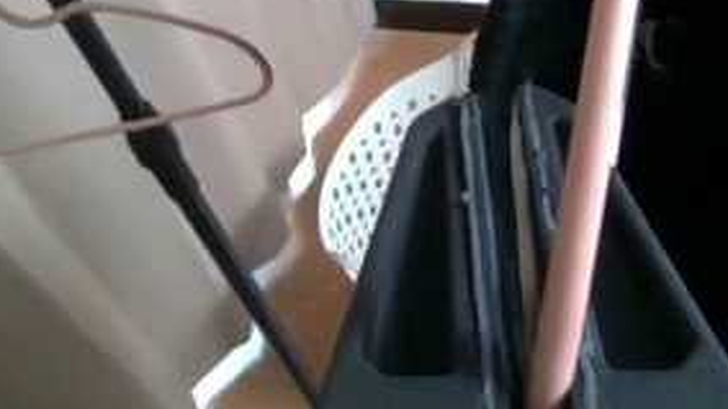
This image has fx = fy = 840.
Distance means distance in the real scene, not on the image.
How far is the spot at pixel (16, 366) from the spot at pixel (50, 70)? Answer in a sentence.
distance from the spot at pixel (16, 366) to the spot at pixel (50, 70) is roughly 29.8 centimetres

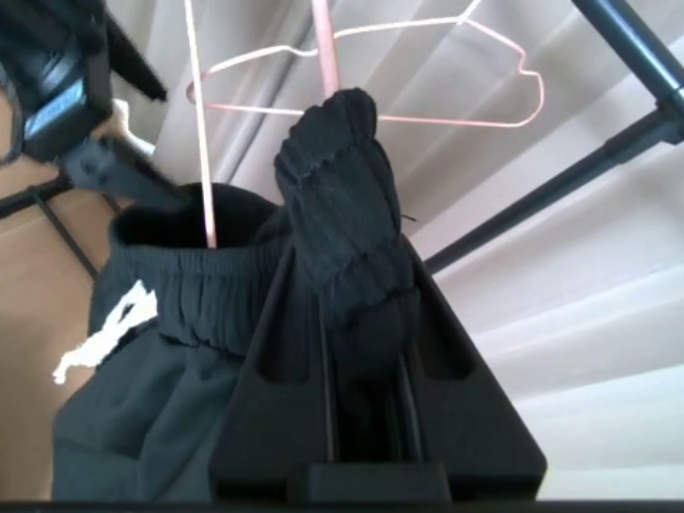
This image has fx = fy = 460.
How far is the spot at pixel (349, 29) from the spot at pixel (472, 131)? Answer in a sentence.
distance from the spot at pixel (349, 29) to the spot at pixel (472, 131) is roughly 25.4 centimetres

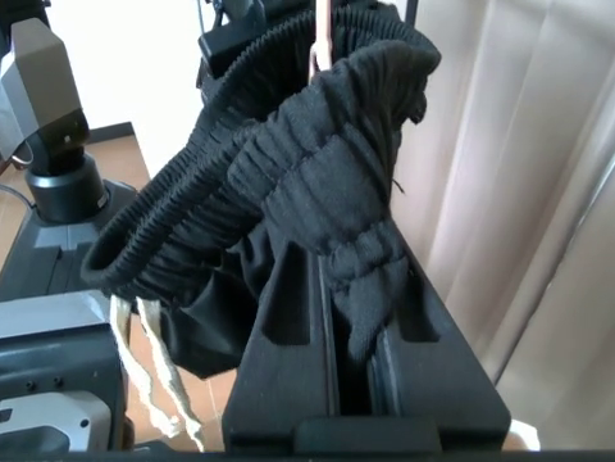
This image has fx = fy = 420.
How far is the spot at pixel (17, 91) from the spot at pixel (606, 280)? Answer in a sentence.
distance from the spot at pixel (17, 91) to the spot at pixel (606, 280) is roughly 93.1 centimetres

